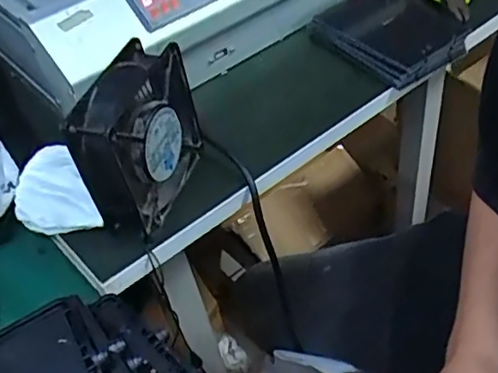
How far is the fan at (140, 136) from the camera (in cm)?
46.7
